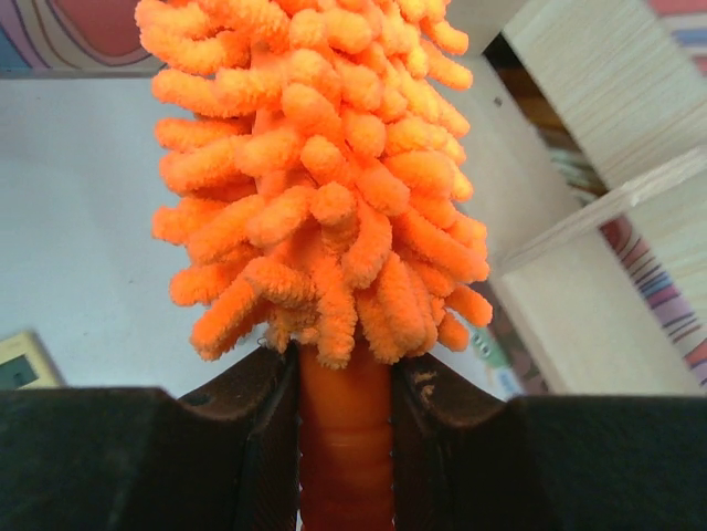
Query: Please determine whether the spot at pixel x=180, y=99 is closer to the camera than the spot at pixel x=639, y=355.
Result: yep
Query: Please determine whether the spot at pixel x=666, y=381 is closer to the camera than the spot at pixel x=214, y=292.
Result: nope
Query: Please determine whether the spot at pixel x=630, y=91 is closer to the camera than the spot at pixel x=118, y=331.
Result: yep
Query: Give me the direct distance from the spot at pixel x=639, y=355 to the spot at pixel x=214, y=292. Use centimeters.
Result: 32.5 centimeters
Query: What's the camera depth reading for the spot at pixel x=620, y=136, in centimeters?
Result: 32.2 centimeters
